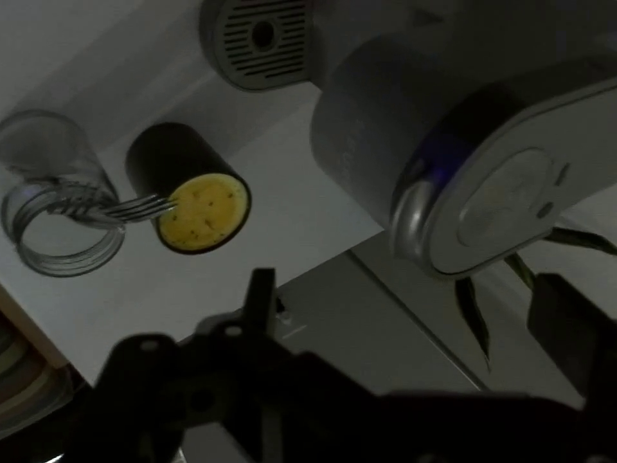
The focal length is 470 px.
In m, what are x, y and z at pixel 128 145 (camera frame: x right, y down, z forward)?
(-0.172, -0.083, 0.457)

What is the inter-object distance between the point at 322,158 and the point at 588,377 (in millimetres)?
237

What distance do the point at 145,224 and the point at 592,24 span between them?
445mm

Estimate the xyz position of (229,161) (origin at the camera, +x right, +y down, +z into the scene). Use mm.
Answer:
(-89, -78, 533)

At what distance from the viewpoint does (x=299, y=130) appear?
1.844ft

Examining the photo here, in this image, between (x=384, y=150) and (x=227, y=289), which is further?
(x=227, y=289)

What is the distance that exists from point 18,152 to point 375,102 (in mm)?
265

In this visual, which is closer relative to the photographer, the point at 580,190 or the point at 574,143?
the point at 574,143

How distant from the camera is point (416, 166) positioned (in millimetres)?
252

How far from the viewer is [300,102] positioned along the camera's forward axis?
0.54 meters

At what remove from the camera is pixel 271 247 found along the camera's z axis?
66.3cm

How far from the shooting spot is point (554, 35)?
30.2cm

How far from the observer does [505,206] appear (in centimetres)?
27.1

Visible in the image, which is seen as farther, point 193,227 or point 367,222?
point 367,222

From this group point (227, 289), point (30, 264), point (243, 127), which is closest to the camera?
point (30, 264)

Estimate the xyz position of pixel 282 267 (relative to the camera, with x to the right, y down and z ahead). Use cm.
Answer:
(-3.9, 5.3, 70.2)

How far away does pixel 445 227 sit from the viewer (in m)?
0.26

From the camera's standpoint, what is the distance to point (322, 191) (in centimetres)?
64.8

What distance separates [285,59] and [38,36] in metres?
0.21

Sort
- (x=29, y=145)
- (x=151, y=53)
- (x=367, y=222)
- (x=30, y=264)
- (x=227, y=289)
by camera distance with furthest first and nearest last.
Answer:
(x=367, y=222) → (x=227, y=289) → (x=151, y=53) → (x=29, y=145) → (x=30, y=264)

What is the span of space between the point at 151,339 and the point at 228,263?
53.1 centimetres

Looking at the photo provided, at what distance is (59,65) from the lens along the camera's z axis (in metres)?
0.38

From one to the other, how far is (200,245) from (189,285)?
0.19 metres
